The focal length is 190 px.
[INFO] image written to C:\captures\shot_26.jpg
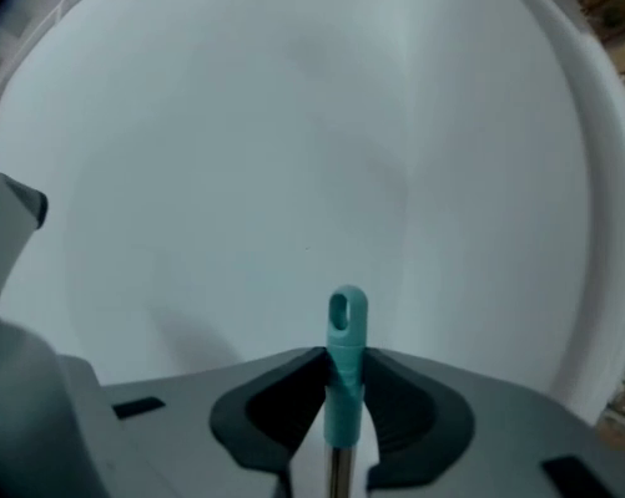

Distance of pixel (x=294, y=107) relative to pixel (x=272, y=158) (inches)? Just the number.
2.2
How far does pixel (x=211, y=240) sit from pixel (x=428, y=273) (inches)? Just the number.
7.4
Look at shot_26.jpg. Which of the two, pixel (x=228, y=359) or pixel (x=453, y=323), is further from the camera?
pixel (x=228, y=359)
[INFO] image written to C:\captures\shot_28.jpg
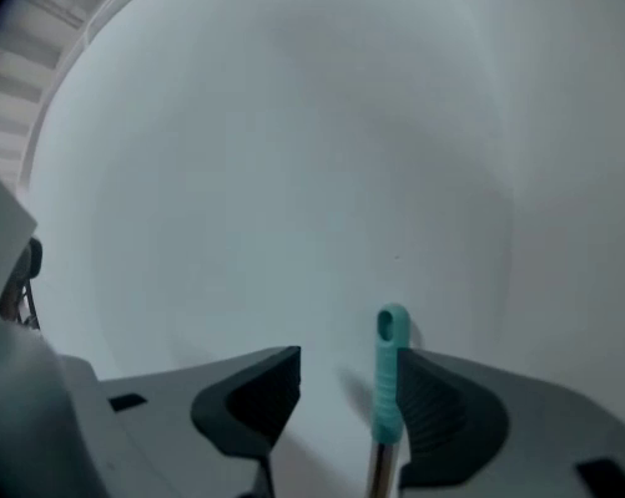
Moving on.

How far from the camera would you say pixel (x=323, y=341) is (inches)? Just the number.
5.0
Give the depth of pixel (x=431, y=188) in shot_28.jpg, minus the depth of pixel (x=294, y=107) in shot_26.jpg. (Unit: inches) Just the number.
-1.9
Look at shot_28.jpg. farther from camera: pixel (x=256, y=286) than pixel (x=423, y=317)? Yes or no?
yes
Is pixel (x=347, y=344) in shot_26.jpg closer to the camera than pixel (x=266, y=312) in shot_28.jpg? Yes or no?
yes
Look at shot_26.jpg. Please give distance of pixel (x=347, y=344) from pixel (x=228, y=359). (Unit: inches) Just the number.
5.7
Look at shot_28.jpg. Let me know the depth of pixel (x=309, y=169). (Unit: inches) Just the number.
5.2
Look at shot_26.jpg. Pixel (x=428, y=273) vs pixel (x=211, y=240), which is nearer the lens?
pixel (x=428, y=273)
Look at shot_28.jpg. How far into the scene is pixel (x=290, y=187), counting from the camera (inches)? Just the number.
5.3
